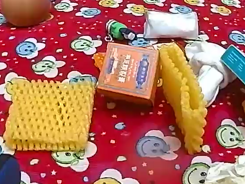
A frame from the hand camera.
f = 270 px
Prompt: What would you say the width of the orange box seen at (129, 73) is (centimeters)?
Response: 4.8

